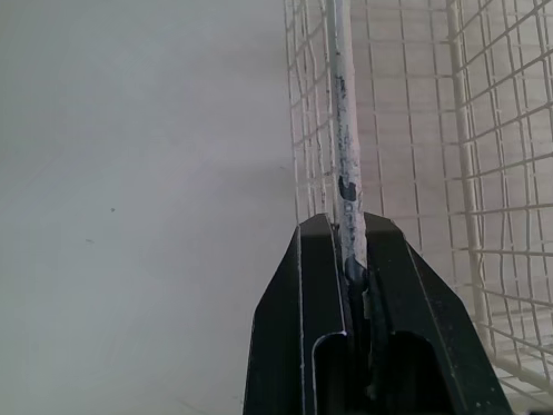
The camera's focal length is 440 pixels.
Estimate how far from the lens point <3, 209> is. Use a full sentence.
Relative to the camera, point <3, 209> sits at a depth of 16.6cm.
Point <149, 334> — depth? Tell me briefly.
The camera depth at point <149, 334> is 16.8cm.
What distance is point <383, 20> from the camera at? Tell me briefly.
From the viewpoint of this photo, point <383, 20> is 18.8cm away.
From the camera, how far is point <533, 201>? Tell me briefly.
Point <533, 201> lies at roughly 18.7cm from the camera.
What is the direct line distance between point <383, 20> and point <95, 3>? Tell me briefly.
The straight-line distance between point <383, 20> and point <95, 3> is 12.0cm.
Say how far point <81, 151> is from point <149, 334>. Tell me briefly.
Measured in 3D, the distance from point <81, 151> to point <149, 334> is 7.5cm.
what is distance of point <185, 320> to the camera
Tell me briefly.
Point <185, 320> has a depth from the camera of 17.0cm.
depth from camera for point <95, 3>
Use a full sentence.
From where the picture was taken, point <95, 3> is about 17.3cm away.
